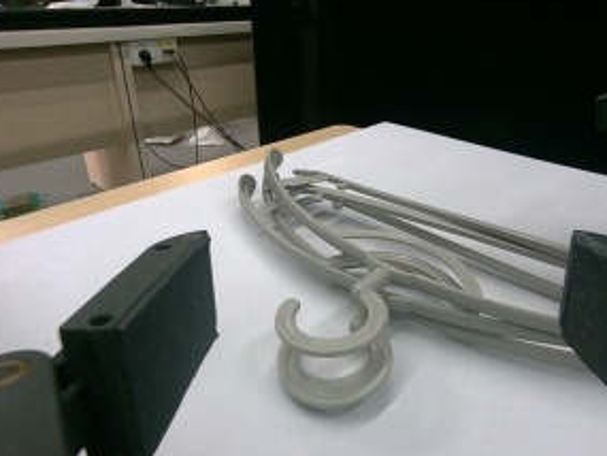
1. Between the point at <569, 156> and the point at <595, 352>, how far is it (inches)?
About 40.5 in
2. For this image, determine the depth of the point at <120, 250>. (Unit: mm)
About 408 mm
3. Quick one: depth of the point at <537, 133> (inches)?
About 39.1 in
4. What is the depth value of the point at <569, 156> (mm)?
About 951 mm
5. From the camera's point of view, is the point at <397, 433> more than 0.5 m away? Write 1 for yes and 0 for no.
0
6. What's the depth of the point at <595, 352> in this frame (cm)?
About 8.5 cm
